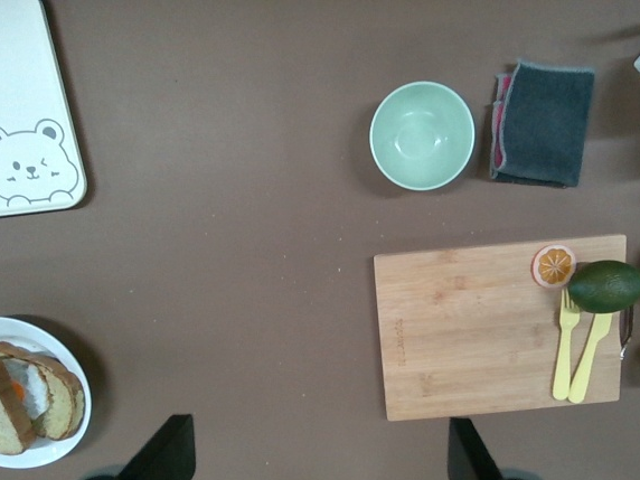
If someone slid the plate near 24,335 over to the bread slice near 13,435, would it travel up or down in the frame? down
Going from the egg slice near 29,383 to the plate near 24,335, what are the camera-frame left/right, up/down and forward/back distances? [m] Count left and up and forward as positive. +0.012, +0.064, +0.006
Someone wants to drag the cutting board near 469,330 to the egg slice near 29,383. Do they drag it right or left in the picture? left
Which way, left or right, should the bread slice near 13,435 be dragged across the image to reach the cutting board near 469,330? right
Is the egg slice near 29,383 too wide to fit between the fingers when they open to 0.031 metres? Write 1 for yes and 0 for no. 1
